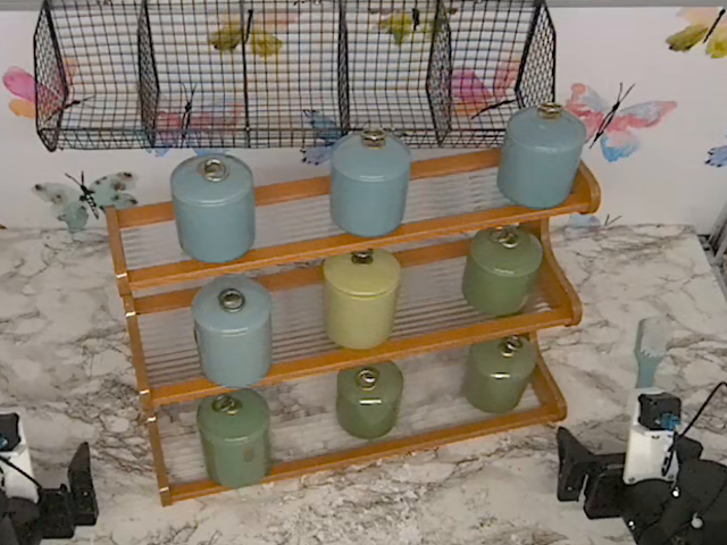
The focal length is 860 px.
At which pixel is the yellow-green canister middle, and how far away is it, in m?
(361, 287), 0.867 m
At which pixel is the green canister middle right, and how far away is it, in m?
(500, 268), 0.910 m
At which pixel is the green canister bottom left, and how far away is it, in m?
(234, 422), 0.923 m
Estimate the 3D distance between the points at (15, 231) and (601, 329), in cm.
83.4
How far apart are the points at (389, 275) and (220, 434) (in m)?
0.25
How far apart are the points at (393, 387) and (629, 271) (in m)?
0.46
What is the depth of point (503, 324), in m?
0.93
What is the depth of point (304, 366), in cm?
90.7
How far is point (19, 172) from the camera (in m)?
1.19
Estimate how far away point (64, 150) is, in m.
0.97
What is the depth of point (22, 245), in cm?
124.3
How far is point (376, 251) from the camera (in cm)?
88.6
